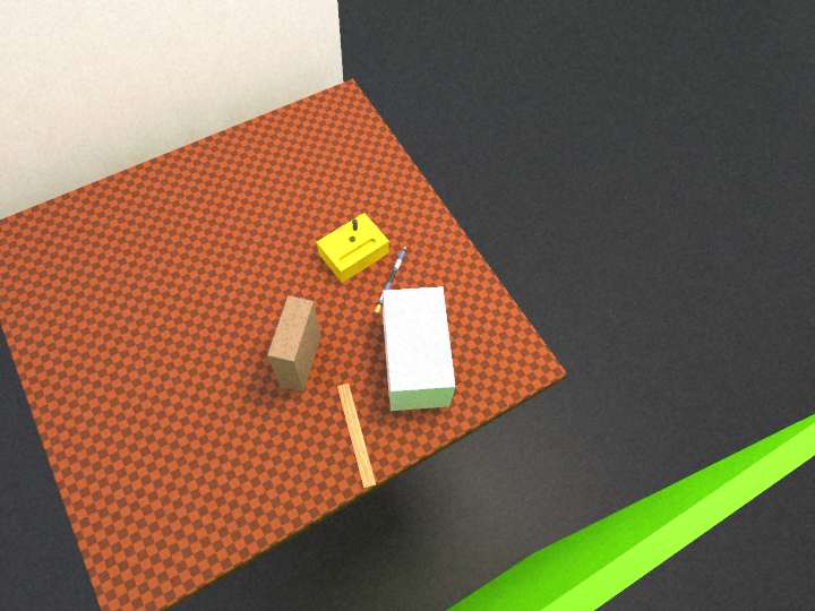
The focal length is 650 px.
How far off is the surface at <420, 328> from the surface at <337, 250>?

221 mm

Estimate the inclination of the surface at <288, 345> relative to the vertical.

90°

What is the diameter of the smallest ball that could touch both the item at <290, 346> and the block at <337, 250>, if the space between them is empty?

106 mm

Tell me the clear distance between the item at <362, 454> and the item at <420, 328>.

51 mm

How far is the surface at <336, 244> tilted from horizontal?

0°

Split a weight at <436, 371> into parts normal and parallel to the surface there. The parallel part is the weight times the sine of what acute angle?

0°

